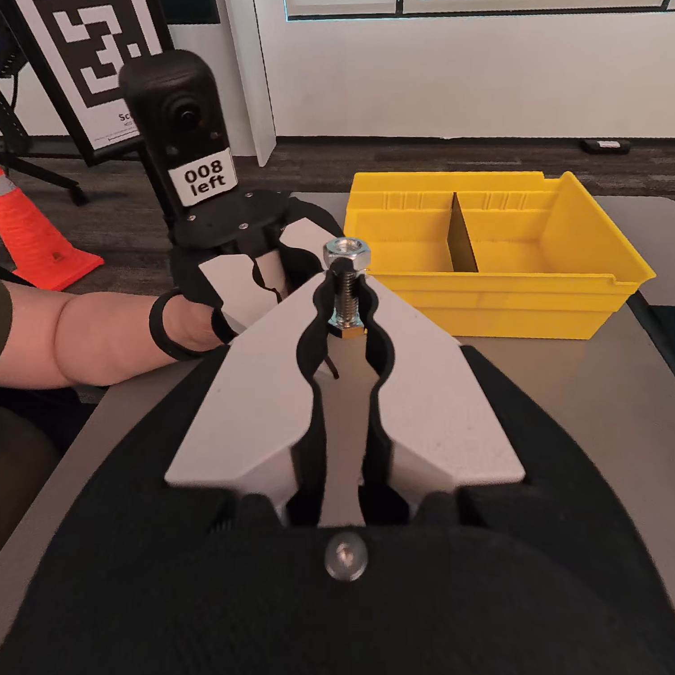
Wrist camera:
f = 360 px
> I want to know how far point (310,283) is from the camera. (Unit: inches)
4.8
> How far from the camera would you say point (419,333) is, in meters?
0.098
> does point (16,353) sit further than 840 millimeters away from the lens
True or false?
false
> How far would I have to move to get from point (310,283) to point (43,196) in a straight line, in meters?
2.906
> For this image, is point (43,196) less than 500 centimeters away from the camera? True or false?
true
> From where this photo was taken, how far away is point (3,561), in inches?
11.7
